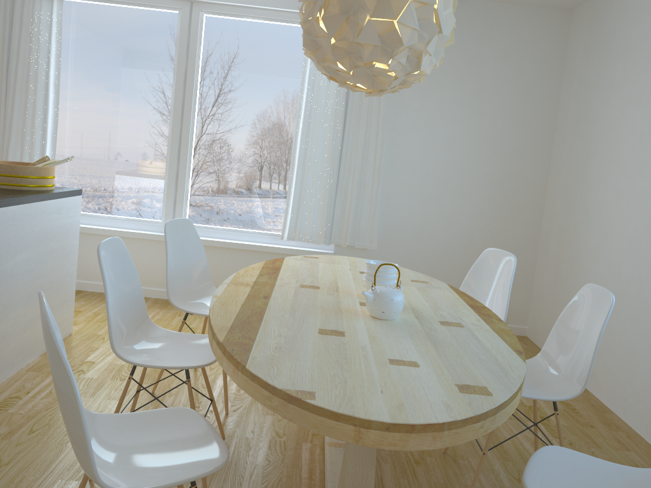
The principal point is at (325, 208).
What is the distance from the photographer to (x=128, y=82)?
465cm

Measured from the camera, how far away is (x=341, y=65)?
2.16m

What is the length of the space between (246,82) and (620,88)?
2.77m

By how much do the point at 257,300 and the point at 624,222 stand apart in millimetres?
2444

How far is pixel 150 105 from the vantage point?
184 inches

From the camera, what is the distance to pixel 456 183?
4653 millimetres

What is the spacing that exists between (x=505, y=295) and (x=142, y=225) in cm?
303

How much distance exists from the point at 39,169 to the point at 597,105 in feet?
12.0

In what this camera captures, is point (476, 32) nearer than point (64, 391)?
No

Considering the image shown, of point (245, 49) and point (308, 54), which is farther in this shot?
point (245, 49)

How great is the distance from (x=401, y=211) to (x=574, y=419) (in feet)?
6.72

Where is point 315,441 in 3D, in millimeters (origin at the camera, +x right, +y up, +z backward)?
(-49, -1085, -2615)

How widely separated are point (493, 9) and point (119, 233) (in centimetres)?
354

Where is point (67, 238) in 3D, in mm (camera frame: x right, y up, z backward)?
(-1589, -185, -3459)

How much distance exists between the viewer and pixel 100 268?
83.8 inches

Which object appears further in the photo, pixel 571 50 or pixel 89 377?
pixel 571 50

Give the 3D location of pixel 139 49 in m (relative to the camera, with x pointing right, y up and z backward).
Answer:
(-1.53, 1.31, -4.63)

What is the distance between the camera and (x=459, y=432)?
1.35 metres

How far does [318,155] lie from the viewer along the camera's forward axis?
14.8 feet

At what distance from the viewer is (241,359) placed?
1.58 m

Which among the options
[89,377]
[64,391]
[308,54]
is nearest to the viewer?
[64,391]

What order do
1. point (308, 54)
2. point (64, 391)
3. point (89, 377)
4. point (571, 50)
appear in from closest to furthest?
point (64, 391) < point (308, 54) < point (89, 377) < point (571, 50)

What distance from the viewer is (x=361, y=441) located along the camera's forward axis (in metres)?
1.30
